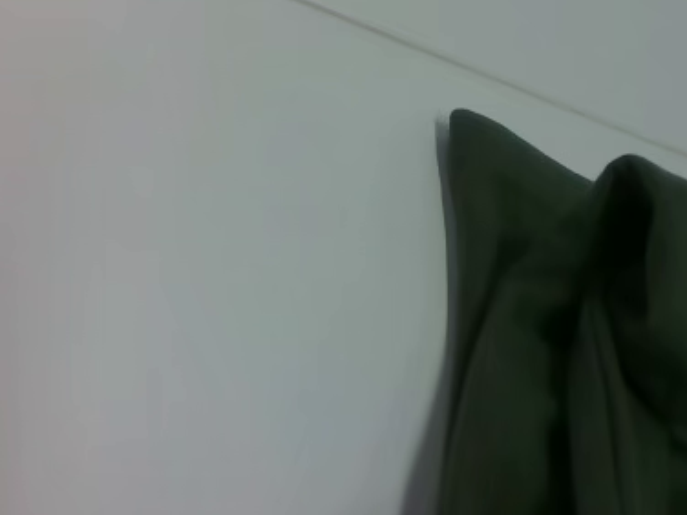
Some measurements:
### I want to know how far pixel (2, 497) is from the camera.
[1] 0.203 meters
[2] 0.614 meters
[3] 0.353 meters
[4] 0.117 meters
1

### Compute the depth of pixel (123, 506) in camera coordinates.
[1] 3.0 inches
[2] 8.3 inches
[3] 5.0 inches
2

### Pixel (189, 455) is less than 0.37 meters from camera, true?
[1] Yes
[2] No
1

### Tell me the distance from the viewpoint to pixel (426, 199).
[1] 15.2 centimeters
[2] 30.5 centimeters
2

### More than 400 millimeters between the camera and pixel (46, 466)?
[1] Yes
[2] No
2

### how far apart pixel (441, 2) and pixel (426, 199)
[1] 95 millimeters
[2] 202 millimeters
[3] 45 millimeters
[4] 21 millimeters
1

